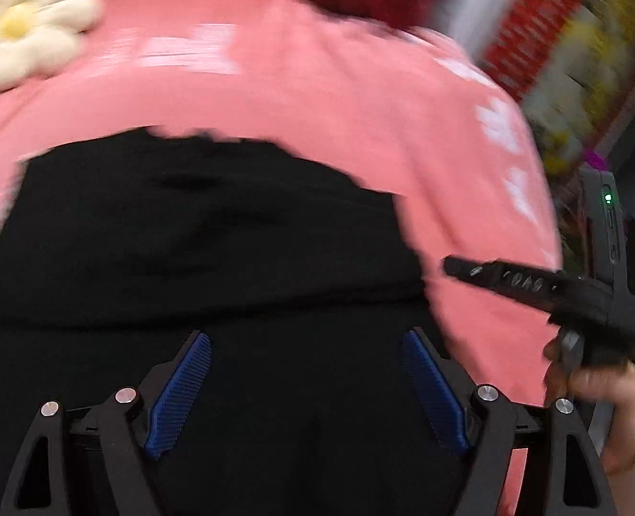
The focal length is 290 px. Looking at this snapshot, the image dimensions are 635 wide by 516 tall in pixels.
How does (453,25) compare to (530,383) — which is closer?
(530,383)

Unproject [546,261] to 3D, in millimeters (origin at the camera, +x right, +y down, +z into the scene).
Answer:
(409, 8, 410)

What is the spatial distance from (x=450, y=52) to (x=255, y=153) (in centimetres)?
58.6

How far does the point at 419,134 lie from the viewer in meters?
0.45

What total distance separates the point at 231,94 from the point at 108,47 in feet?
1.42

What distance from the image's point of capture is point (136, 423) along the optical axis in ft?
0.20

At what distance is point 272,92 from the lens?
478mm

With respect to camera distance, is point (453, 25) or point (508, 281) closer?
point (508, 281)

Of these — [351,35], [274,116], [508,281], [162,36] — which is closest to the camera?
[508,281]

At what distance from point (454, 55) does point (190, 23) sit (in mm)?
647

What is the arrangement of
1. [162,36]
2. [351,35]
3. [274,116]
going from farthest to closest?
[351,35], [162,36], [274,116]

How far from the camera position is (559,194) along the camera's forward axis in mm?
1381

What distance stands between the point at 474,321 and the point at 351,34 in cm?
71.5

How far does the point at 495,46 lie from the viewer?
583mm

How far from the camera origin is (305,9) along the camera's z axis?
2.023 ft

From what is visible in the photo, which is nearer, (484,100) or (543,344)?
(543,344)

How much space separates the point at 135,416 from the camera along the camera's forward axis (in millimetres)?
62

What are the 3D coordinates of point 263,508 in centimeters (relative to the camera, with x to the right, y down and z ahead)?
(-3.0, 14.5, 12.3)

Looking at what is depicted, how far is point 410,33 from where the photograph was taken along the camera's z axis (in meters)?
0.56

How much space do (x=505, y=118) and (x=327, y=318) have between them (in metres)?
0.54

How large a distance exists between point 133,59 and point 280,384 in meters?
0.69

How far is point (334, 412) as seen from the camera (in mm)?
172

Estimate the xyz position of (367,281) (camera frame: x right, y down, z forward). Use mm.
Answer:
(39, 18, 228)
